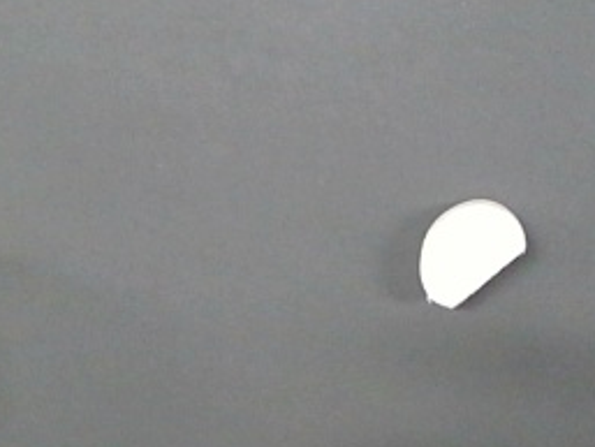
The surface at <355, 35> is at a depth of 511 mm.
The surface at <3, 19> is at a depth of 539 mm.
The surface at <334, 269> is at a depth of 532 mm.
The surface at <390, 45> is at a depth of 508 mm.
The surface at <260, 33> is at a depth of 518 mm.
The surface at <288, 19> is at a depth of 515 mm.
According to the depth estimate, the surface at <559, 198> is 506 mm from the camera.
